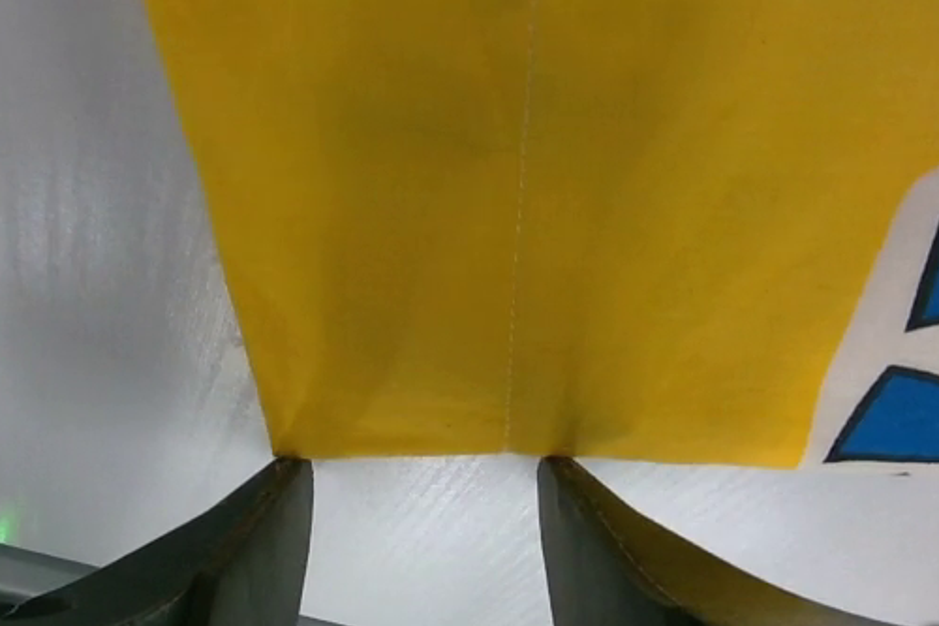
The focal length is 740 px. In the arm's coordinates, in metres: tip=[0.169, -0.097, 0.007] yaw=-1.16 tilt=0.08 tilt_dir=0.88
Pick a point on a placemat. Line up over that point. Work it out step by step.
Placemat: pixel (560, 166)
Going straight down, the gripper lands at: (421, 465)
Gap right in the image ≈ 0.019 m
Gap up in the image ≈ 0.070 m
Image right, in the arm's axes = (cos(yaw), sin(yaw)) = (cos(-1.16), sin(-1.16)) = (0.399, -0.917)
Image up, in the arm's axes = (-sin(yaw), cos(yaw)) = (0.917, 0.399)
Move = gap right · image right + gap up · image up = 0.019 · (0.399, -0.917) + 0.070 · (0.917, 0.399) = (0.072, 0.011) m
Target = tip + move = (0.169, -0.097) + (0.072, 0.011) = (0.241, -0.086) m
Distance to move = √(0.072² + 0.011²) = 0.073 m
Lined up before moving (within 0.02 m)? 0.073 ≥ 0.02, so no
